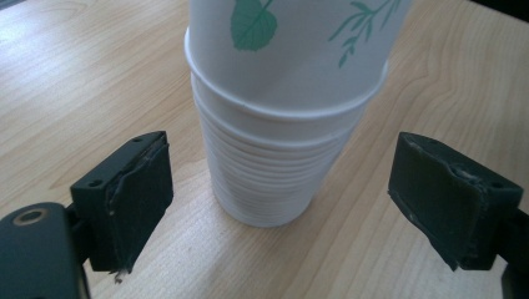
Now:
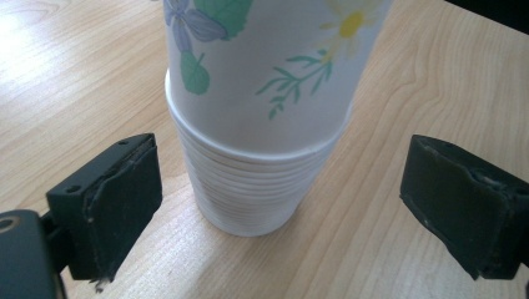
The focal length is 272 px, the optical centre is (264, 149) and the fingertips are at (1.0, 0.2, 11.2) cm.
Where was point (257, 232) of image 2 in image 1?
[273, 223]
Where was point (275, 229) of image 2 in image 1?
[290, 220]
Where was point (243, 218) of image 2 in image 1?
[260, 208]
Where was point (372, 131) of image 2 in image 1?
[383, 123]
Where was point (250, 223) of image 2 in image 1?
[266, 213]
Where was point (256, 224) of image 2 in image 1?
[272, 214]
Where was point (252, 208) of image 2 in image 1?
[270, 197]
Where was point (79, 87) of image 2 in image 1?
[105, 79]
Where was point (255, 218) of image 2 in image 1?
[271, 207]
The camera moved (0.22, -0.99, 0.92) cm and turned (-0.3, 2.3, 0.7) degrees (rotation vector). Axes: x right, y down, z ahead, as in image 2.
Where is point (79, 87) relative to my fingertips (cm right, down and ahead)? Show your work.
In image 1: (105, 79)
Lens distortion: small
Corrected for the turn = (105, 79) rotated by (0.3, -2.3, -0.7) degrees = (89, 78)
Disparity in x = 89 - 79 = 10 px
Pixels from centre = 89 - 264 = -175 px
Depth = (focal length * move right - pixels from centre * move ahead) / disparity = (272 * 0.22 - (-175) * 0.92) / 10 = (59.84 - (-161)) / 10 = 220.84 / 10 = 22.1 cm
Right of the camera ≈ -15.3 cm
Down from the camera ≈ -5.1 cm
From the fingertips = (right, down, depth) - fingertips = (-15.3, -5.1, 22.1) - (1.0, 0.2, 11.2) = (-16.3, -5.3, 10.9) cm
Would closing now pinch that exact spot? no
